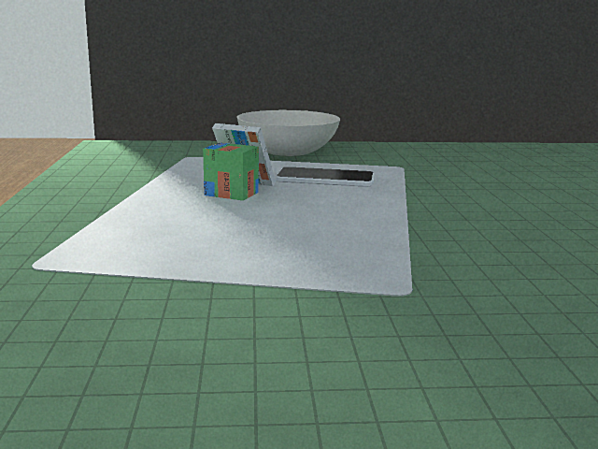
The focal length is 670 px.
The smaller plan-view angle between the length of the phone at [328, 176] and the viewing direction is 82 degrees.
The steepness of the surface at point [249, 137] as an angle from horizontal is 60 degrees.
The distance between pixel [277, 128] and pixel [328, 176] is 16 cm.
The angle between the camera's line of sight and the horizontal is 18 degrees.
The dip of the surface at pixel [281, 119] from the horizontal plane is 68 degrees.
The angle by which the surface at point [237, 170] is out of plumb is 0 degrees.
